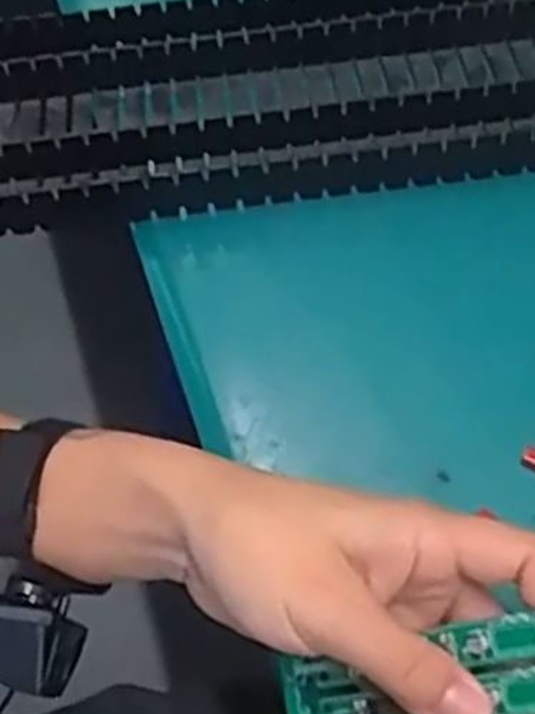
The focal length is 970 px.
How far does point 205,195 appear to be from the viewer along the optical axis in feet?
1.62

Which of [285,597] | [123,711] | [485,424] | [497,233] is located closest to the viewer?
[285,597]

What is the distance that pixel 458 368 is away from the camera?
0.45m

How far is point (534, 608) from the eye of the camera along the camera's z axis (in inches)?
13.35

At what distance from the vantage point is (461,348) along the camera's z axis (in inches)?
17.87

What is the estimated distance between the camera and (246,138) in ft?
1.66

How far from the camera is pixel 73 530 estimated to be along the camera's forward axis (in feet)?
1.29

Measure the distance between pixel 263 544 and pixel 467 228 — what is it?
0.736 feet

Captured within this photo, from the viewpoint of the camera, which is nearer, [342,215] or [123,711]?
[342,215]

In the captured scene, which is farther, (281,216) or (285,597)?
(281,216)

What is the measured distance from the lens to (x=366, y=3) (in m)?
0.54

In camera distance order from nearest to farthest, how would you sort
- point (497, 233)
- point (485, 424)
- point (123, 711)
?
point (485, 424) < point (497, 233) < point (123, 711)

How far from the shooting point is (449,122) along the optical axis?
1.684 ft

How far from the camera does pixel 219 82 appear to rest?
543 mm

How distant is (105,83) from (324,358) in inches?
8.23

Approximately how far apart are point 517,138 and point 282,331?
0.502ft

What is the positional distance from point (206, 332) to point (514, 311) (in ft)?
0.48

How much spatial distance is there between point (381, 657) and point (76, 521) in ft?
0.43

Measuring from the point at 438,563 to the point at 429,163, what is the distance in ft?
0.73

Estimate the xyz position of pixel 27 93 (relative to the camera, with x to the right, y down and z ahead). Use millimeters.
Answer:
(-137, -150, 541)

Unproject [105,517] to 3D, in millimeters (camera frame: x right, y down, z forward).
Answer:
(-62, 61, 384)

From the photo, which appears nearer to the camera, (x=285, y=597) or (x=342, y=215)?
(x=285, y=597)

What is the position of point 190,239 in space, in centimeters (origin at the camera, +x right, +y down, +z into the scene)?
(-3.9, -6.0, 49.4)
